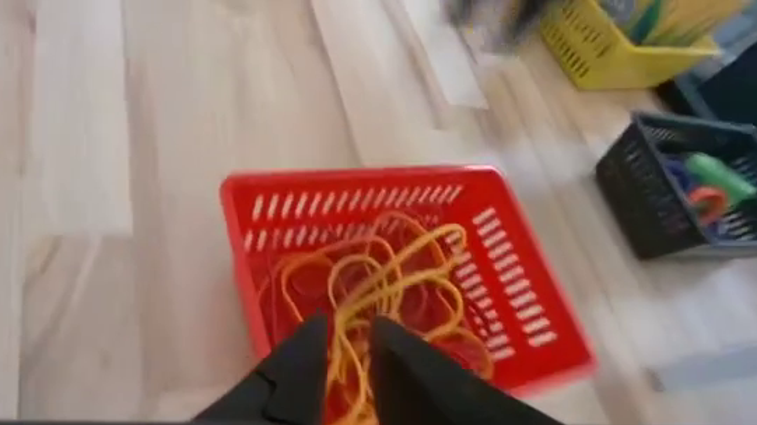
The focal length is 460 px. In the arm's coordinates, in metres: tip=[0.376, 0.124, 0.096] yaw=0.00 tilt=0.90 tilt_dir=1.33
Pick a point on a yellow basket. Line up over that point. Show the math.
Yellow basket: at (603, 63)
Going straight down, the gripper lands at: (264, 411)
Gap right in the image ≈ 0.280 m
Gap up in the image ≈ 0.305 m
Image right, in the arm's axes = (cos(yaw), sin(yaw)) = (cos(0.00), sin(0.00)) = (1.000, 0.000)
Image up, in the arm's axes = (-sin(yaw), cos(yaw)) = (0.000, 1.000)
Move = gap right · image right + gap up · image up = 0.280 · (1.000, 0.000) + 0.305 · (0.000, 1.000) = (0.280, 0.305) m
New position = tip + move = (0.376, 0.124) + (0.280, 0.305) = (0.656, 0.429) m
Distance to move = √(0.280² + 0.305²) = 0.414 m
Lined up to begin with (within 0.02 m)? 0.414 ≥ 0.02, so no
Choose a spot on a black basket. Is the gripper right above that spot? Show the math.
Black basket: at (654, 211)
Going straight down, the gripper lands at: (264, 411)
Gap right in the image ≈ 0.266 m
Gap up in the image ≈ 0.146 m
Image right, in the arm's axes = (cos(yaw), sin(yaw)) = (cos(0.00), sin(0.00)) = (1.000, 0.000)
Image up, in the arm's axes = (-sin(yaw), cos(yaw)) = (0.000, 1.000)
Move = gap right · image right + gap up · image up = 0.266 · (1.000, 0.000) + 0.146 · (0.000, 1.000) = (0.266, 0.146) m
New position = tip + move = (0.376, 0.124) + (0.266, 0.146) = (0.642, 0.270) m
Distance to move = √(0.266² + 0.146²) = 0.303 m
Lined up (within 0.02 m)? 0.303 ≥ 0.02, so no
